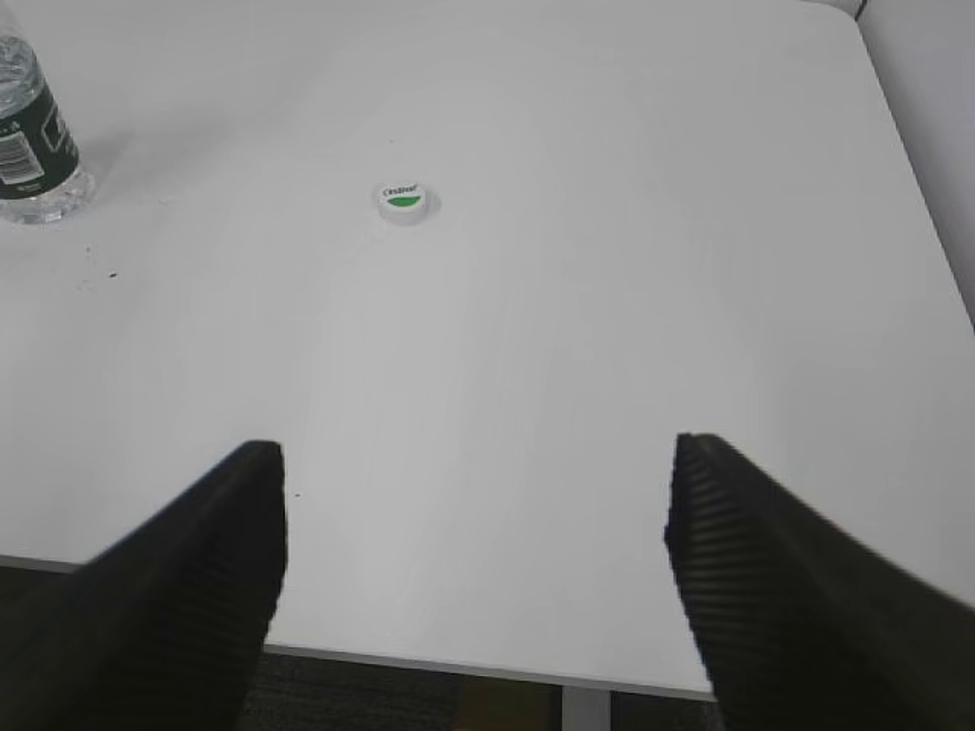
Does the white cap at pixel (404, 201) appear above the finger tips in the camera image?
yes
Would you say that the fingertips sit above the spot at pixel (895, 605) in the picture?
yes
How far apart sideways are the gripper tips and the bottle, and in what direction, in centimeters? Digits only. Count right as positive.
-24
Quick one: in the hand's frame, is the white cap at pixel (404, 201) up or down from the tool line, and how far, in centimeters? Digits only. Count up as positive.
-4
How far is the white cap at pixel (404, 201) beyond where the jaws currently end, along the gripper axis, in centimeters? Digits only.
36
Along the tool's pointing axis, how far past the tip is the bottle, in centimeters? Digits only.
33
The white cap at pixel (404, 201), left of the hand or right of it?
left
